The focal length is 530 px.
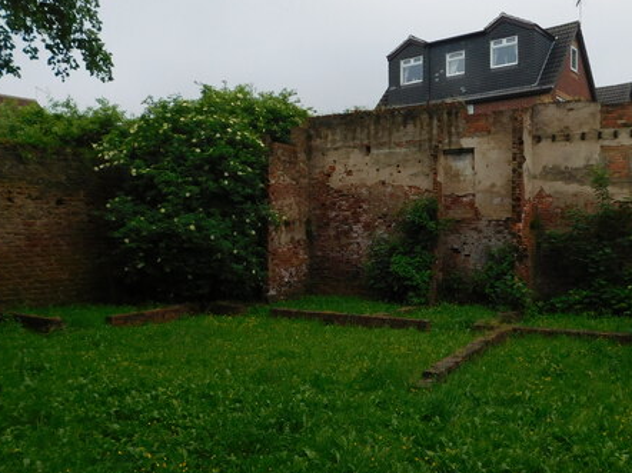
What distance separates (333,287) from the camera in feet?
40.2

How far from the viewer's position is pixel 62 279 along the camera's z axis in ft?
35.8

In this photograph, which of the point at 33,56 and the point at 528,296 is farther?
the point at 528,296

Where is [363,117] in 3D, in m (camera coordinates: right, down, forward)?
(1.11, -2.69, 12.01)

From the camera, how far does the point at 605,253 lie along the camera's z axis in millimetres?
9024

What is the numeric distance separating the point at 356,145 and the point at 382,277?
10.5ft

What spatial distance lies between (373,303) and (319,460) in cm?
745

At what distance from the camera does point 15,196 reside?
1029 cm

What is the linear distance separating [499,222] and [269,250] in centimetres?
473

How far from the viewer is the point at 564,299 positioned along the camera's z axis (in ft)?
30.9

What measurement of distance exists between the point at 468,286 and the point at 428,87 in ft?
58.3

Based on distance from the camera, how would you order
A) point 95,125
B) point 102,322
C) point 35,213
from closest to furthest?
point 102,322 < point 35,213 < point 95,125

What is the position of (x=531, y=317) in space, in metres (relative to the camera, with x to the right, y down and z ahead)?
(3.76, 1.42, 8.83)

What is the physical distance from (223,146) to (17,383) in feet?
20.7

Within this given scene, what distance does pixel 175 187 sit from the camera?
1013 cm

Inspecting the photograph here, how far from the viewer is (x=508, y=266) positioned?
9.79 m

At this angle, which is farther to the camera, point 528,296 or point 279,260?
point 279,260

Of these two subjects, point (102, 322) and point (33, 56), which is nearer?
point (33, 56)

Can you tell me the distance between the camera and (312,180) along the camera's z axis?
12.7 m

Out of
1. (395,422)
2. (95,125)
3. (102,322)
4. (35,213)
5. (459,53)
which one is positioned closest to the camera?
(395,422)

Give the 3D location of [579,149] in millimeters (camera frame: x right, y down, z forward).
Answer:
(5098, -1690, 9766)

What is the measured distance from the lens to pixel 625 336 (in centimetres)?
694

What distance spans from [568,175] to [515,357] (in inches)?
204
